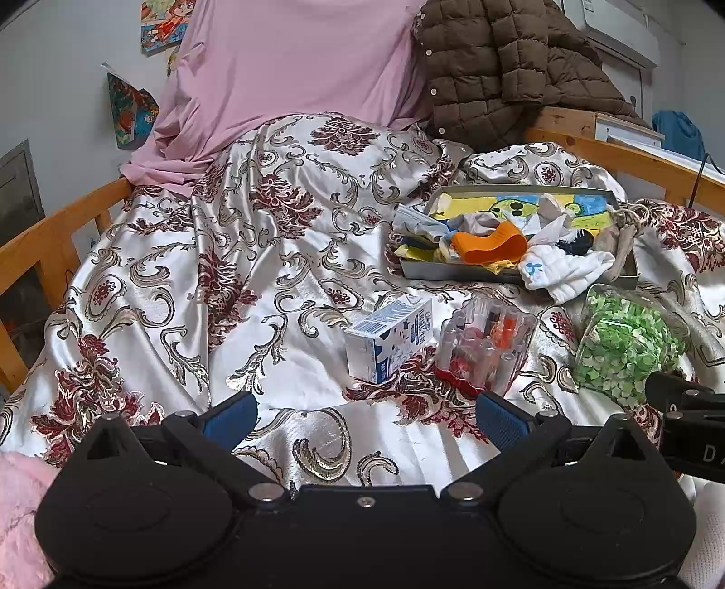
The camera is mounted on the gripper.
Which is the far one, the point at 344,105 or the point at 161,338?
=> the point at 344,105
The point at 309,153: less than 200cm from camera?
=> yes
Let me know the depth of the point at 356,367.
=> 32.4cm
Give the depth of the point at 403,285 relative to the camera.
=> 49.3cm
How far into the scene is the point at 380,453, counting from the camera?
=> 22.1cm
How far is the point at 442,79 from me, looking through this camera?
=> 85.2cm
